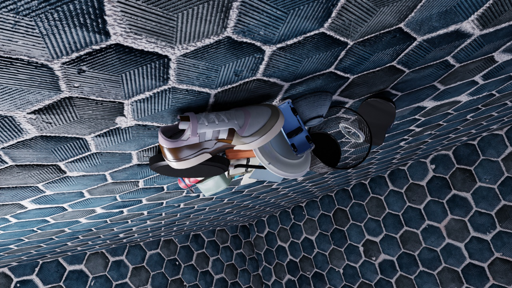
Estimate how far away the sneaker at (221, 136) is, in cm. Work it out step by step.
Edges: (160, 148), (281, 113)
Physical size parallel to the image plane ≈ 28.5 cm
Size in pixels = sqrt((281 - 160)^2 + (148 - 113)^2) = 126 px
Focal length ≈ 370 px
Depth = focal length * physical size / size in pixels = 370 * 28.5 / 126 = 83.7 cm
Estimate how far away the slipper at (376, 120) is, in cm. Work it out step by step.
Edges: (376, 96), (376, 146)
Physical size parallel to the image plane ≈ 15.8 cm
Size in pixels = 146 - 96 = 50 px
Depth = focal length * physical size / size in pixels = 370 * 15.8 / 50 = 116.9 cm
